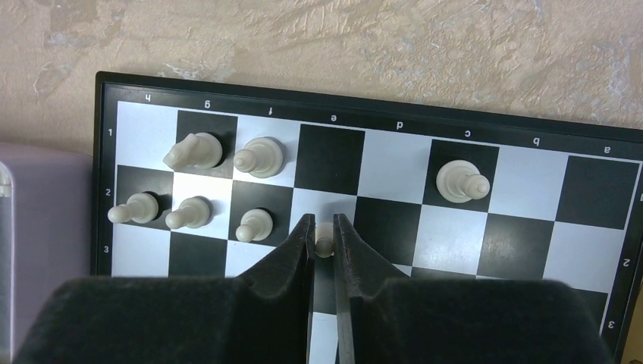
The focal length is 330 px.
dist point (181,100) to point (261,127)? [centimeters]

4.3

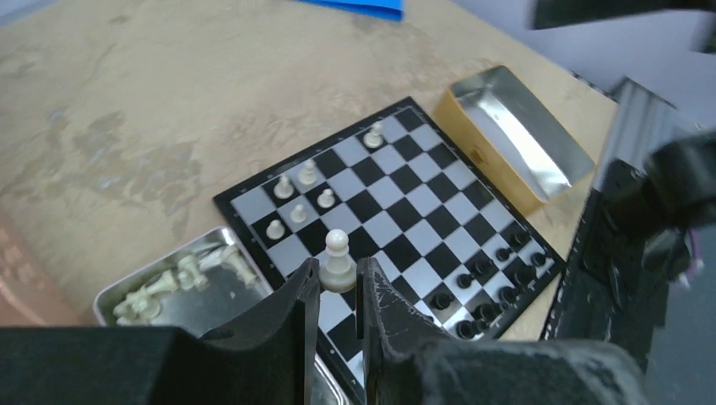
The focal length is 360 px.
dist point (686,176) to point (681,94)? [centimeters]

35.1

